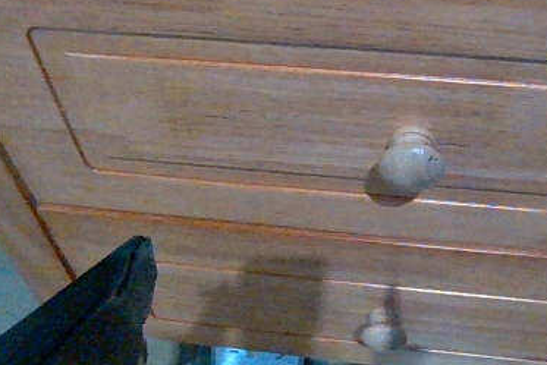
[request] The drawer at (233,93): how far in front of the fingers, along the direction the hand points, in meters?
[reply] 0.122 m.
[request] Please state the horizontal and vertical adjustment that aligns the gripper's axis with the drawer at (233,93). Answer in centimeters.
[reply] Left 4.6 cm, down 2.6 cm.
